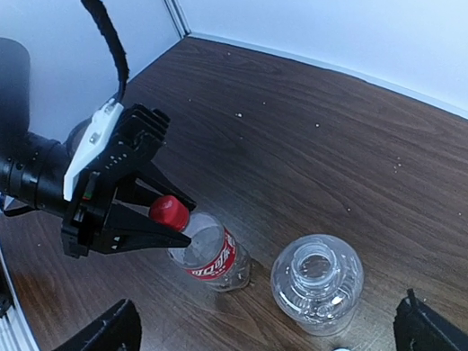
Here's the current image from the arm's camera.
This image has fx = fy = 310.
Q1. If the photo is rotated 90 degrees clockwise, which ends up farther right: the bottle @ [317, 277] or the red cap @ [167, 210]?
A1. the red cap

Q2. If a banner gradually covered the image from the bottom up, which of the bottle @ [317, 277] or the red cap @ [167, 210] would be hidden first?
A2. the bottle

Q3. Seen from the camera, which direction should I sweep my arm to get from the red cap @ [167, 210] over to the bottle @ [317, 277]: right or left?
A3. right

